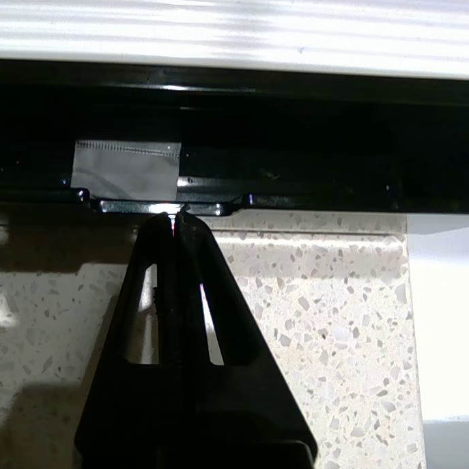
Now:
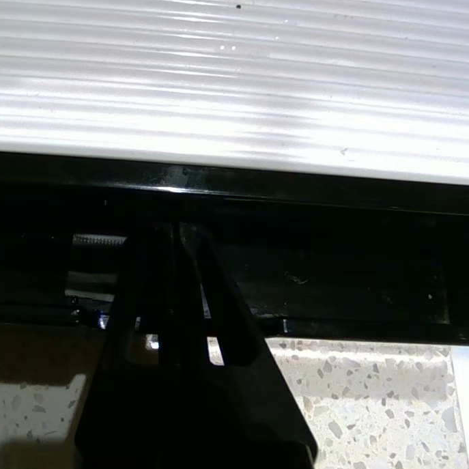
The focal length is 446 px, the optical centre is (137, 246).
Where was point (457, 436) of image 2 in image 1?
[406, 306]
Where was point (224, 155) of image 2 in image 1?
[199, 56]
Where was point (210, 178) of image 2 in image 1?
[187, 77]
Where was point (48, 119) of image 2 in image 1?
[49, 30]
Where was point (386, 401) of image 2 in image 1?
[348, 279]
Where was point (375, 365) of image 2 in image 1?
[340, 250]
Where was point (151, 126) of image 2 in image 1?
[136, 33]
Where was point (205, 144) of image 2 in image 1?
[182, 47]
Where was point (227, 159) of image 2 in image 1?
[201, 60]
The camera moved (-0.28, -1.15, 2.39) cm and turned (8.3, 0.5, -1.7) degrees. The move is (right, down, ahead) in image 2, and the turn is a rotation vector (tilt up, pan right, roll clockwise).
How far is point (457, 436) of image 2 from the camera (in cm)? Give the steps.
Same point in image 1: (406, 306)
Lens distortion: small
With the camera's turn undone = (406, 306) rotated by (-8.3, -0.5, 1.7) degrees = (406, 381)
Disparity in y = 381 − 436 = -55 px
Pixels from centre = 381 − 246 = 135 px
Depth = (focal length × move down − pixels from centre × move ahead) ÷ disparity = (446 × (-1.15) − 135 × 2.39) ÷ (-55) = (-512.9 − 322.65) ÷ (-55) = -835.55 ÷ (-55) = 15.2 cm
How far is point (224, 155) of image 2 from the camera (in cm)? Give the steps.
Same point in image 1: (199, 56)
Lens distortion: small
With the camera's turn undone = (199, 56) rotated by (-8.3, -0.5, 1.7) degrees = (197, 130)
Disparity in x = 197 − 224 = -27 px
Pixels from centre = 197 − 137 = 60 px
Depth = (focal length × move right − pixels from centre × move ahead) ÷ disparity = (446 × (-0.28) − 60 × 2.39) ÷ (-27) = (-124.88 − 143.4) ÷ (-27) = -268.28 ÷ (-27) = 9.9 cm
